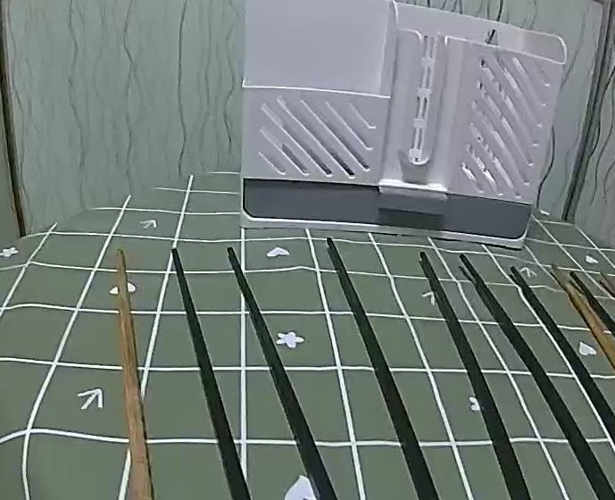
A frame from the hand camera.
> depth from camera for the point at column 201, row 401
around 24.3 centimeters
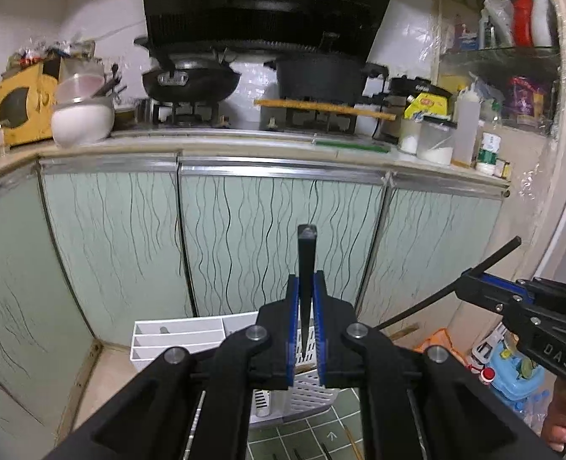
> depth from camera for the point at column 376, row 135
around 94.3 centimeters
